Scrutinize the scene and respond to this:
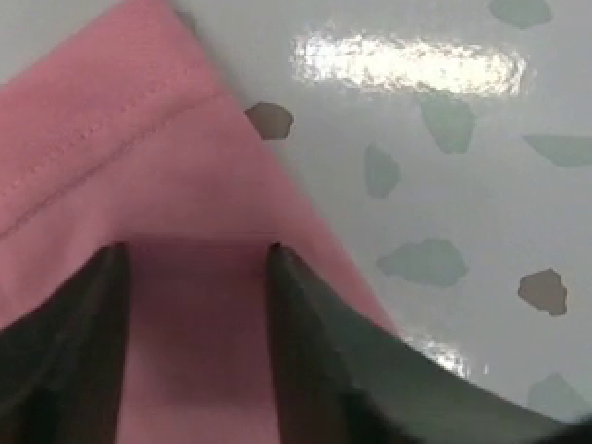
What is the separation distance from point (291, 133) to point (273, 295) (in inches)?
1.22

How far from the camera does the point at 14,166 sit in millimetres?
143

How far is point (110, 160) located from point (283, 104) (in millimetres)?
35

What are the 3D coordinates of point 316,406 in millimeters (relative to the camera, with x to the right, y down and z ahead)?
(2, 24, 102)

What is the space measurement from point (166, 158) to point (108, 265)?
2.5cm

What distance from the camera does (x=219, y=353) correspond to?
0.155 meters

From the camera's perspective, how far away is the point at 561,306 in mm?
163

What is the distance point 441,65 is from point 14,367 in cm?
9.8

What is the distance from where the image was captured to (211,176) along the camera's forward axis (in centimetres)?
14.7

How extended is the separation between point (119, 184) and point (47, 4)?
0.037 meters

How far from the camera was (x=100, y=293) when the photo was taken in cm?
11.8

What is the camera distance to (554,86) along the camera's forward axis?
15.1 cm

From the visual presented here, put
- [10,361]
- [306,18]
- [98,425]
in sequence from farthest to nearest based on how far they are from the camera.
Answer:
[306,18] > [98,425] > [10,361]

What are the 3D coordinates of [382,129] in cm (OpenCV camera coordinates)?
(1.6, -1.8, 15.0)

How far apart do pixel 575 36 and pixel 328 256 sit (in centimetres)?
6.3

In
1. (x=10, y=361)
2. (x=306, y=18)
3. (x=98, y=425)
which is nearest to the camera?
(x=10, y=361)

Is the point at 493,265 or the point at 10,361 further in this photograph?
the point at 493,265

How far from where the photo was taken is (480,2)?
146 millimetres

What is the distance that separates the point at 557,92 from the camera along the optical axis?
5.98 inches

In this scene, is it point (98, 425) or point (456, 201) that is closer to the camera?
point (98, 425)

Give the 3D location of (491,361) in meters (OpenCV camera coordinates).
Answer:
(0.039, 0.028, 0.164)

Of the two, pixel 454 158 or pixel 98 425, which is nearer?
pixel 98 425

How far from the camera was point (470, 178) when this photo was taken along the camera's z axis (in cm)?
15.4
